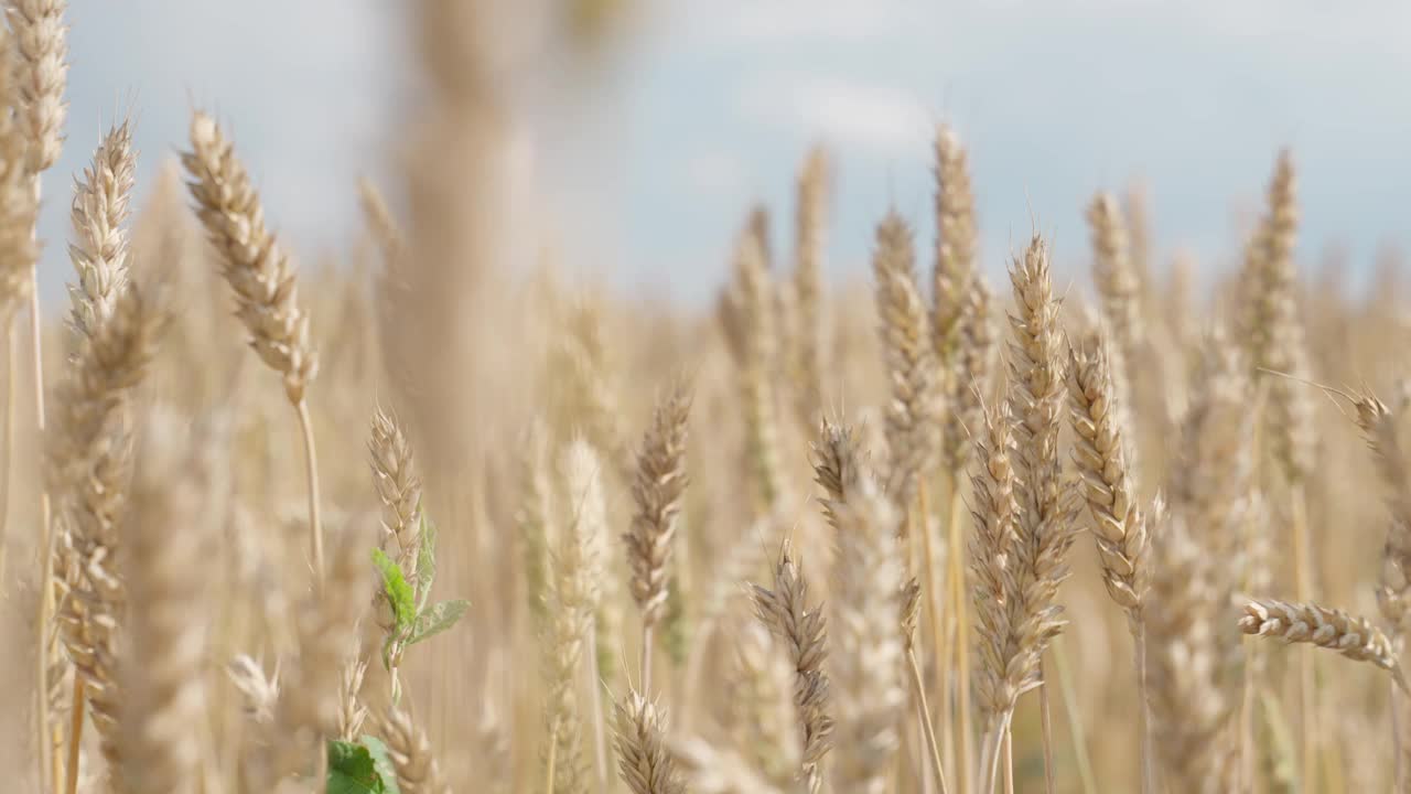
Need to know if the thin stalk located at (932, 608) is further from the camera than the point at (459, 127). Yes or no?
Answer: Yes.
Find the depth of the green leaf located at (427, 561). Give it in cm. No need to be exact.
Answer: 33 centimetres, roughly.
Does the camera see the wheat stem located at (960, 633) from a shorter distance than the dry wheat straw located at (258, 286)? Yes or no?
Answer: No.
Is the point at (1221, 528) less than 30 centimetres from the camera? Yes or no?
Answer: Yes.
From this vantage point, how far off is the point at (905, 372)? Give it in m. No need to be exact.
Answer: I'd estimate 0.41 metres.
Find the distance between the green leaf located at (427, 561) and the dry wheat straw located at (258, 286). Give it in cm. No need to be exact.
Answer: Estimated: 8 centimetres.
